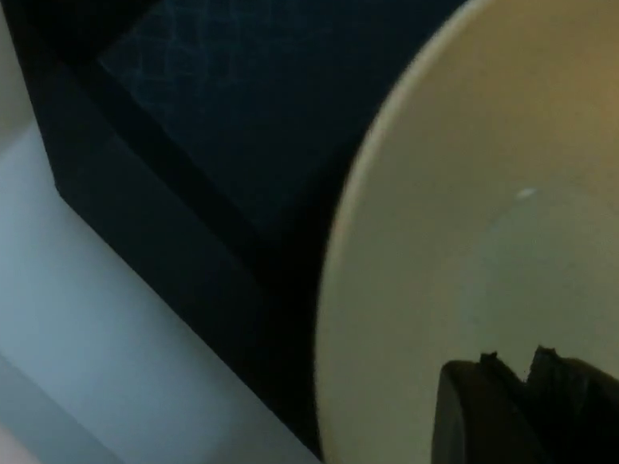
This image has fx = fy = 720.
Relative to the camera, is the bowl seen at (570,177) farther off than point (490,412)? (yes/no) yes
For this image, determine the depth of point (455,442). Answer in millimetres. about 101 mm
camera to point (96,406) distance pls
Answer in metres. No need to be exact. about 0.24 m
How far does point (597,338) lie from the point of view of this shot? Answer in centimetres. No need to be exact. about 26 cm
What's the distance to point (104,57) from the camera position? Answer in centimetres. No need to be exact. about 23 cm
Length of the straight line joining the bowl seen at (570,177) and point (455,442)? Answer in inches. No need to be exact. about 7 in
